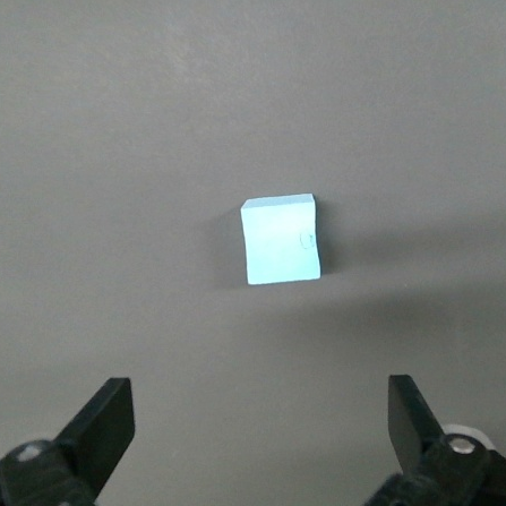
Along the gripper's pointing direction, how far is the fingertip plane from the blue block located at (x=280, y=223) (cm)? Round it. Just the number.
18

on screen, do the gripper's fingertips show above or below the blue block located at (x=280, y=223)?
below

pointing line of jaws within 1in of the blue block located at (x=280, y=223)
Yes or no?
no

